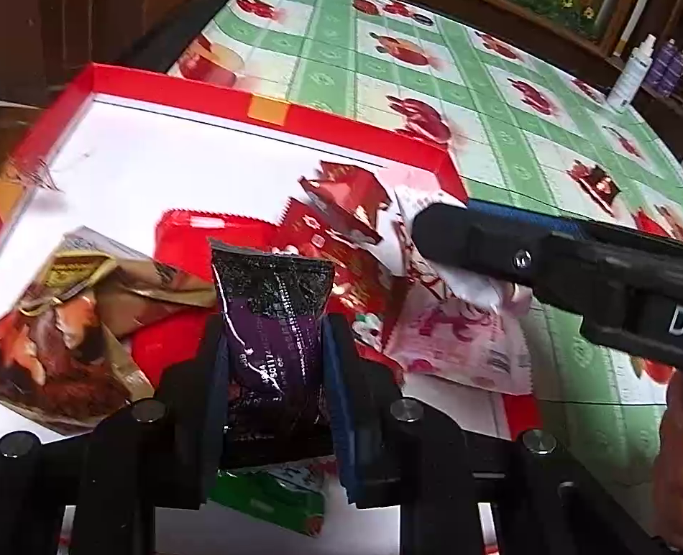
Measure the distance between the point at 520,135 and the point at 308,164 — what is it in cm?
29.0

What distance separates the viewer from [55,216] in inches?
7.27

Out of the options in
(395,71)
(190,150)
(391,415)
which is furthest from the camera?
(395,71)

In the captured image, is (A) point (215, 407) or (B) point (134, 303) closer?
(A) point (215, 407)

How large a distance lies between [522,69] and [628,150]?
22.4 centimetres

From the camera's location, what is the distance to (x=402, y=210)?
0.142 m

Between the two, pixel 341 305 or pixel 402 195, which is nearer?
pixel 402 195

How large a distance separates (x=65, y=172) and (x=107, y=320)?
12.4 cm

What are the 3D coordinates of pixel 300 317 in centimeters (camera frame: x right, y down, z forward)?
(-1.1, 1.1, 11.7)

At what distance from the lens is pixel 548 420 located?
0.743 feet

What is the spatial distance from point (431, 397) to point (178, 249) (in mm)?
136

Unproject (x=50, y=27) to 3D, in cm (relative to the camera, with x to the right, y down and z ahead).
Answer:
(-95.0, -80.9, 105.8)

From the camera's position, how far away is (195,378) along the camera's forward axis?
9.1 cm

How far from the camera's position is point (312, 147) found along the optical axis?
0.968 ft

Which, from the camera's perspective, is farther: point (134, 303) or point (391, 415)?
point (134, 303)

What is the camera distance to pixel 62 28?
3.591 feet

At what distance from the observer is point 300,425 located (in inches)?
4.42

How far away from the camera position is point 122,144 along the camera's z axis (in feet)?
0.760

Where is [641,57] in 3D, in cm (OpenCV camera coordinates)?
(59.9, -37.9, 62.8)

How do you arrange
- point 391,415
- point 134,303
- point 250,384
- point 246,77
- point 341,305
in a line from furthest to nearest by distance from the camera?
point 246,77 → point 341,305 → point 134,303 → point 250,384 → point 391,415

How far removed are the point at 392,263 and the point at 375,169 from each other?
9.2cm

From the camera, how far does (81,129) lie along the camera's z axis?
0.225 meters

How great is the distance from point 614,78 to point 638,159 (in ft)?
3.672
